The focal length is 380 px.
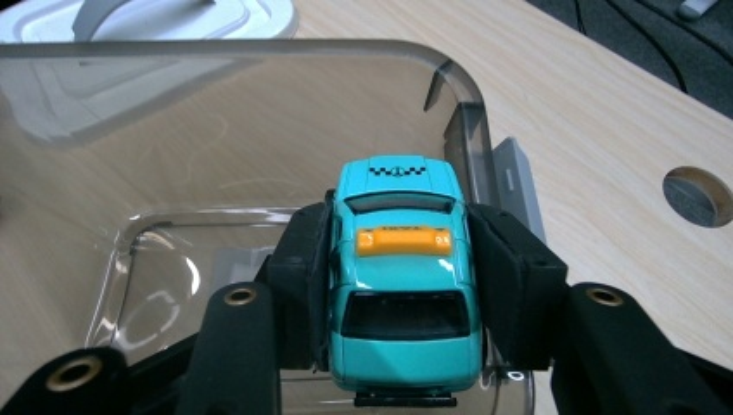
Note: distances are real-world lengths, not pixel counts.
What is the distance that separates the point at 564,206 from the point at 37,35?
0.46m

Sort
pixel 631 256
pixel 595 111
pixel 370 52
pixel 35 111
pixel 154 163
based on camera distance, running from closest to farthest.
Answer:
pixel 370 52 → pixel 35 111 → pixel 154 163 → pixel 631 256 → pixel 595 111

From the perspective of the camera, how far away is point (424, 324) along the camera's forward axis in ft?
0.26

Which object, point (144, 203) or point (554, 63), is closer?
point (144, 203)

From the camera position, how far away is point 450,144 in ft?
0.51

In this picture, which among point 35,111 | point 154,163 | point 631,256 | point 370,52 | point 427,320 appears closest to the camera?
point 427,320

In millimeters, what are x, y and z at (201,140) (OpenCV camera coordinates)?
(-92, -37, 210)

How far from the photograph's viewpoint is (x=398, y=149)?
20.7cm

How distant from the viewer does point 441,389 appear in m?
0.08

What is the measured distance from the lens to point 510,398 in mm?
88

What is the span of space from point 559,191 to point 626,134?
8.3cm

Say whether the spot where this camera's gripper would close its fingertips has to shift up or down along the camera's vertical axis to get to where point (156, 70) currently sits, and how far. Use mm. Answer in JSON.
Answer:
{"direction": "up", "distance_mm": 68}

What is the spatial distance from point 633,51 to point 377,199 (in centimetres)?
150.2

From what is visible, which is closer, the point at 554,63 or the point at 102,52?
the point at 102,52

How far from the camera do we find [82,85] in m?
0.17

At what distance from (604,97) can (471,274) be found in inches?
12.09

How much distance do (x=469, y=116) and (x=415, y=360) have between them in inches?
3.82

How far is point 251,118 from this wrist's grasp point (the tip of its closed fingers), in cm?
11.8

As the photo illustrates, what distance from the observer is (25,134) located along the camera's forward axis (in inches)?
7.51

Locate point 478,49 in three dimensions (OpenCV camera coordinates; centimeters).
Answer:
(10.0, -14.0, 33.3)

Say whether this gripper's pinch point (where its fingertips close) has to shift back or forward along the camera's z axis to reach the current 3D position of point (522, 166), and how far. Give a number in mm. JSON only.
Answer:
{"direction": "forward", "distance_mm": 43}

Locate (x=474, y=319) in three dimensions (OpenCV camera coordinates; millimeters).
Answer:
(23, 24, 79)

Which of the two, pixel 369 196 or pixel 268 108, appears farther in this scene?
pixel 268 108

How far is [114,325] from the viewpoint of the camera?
23.5 cm

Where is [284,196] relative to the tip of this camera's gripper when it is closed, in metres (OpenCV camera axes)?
(-0.066, -0.014, 0.153)

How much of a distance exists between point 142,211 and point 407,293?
0.25 meters

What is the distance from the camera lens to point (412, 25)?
0.34 meters
